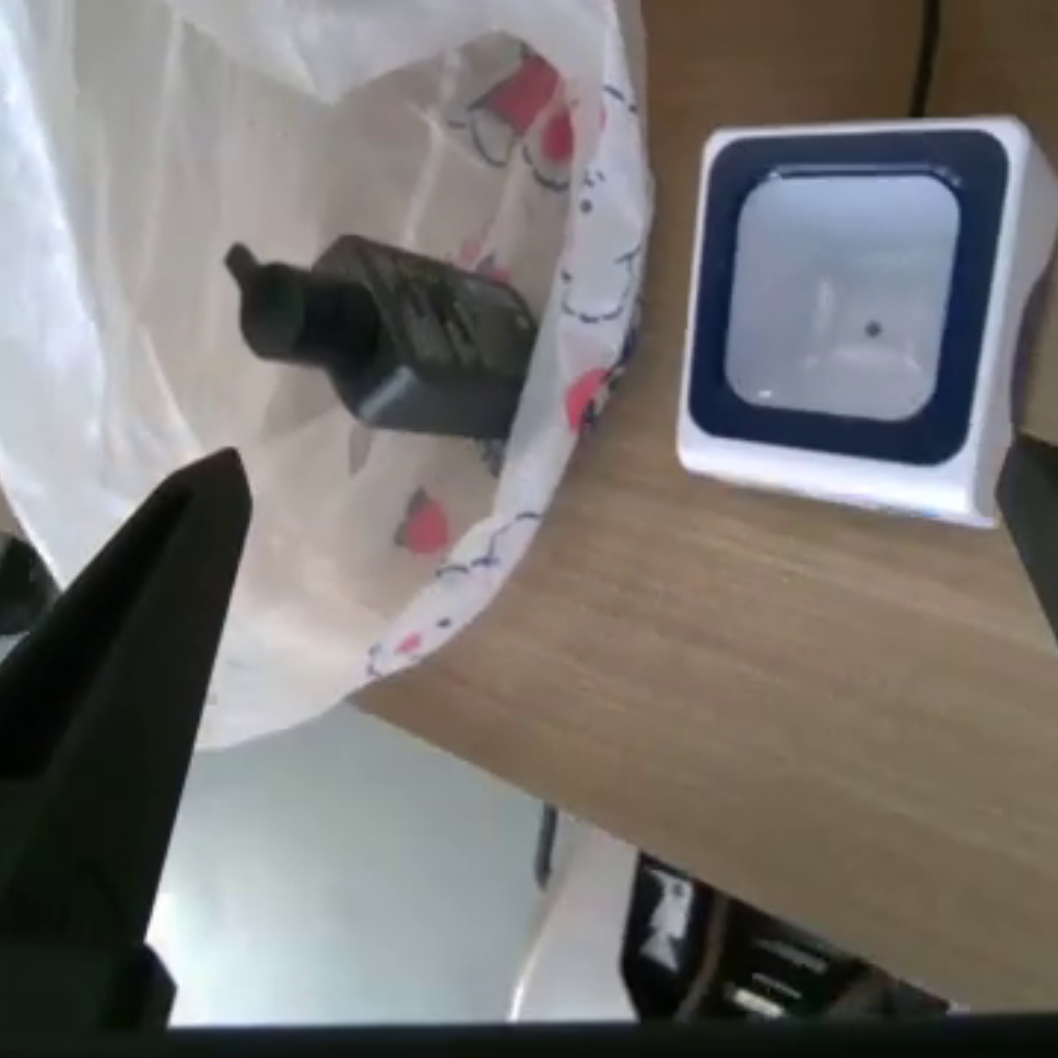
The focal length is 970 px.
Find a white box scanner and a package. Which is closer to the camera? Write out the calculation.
White box scanner: at (877, 224), depth ≈ 26.4 cm
Package: at (157, 130), depth ≈ 38.7 cm
Comparison: 26.4 < 38.7
Closer: white box scanner
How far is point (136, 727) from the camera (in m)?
0.09
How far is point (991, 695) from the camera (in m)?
0.30
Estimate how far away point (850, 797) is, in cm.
32.0
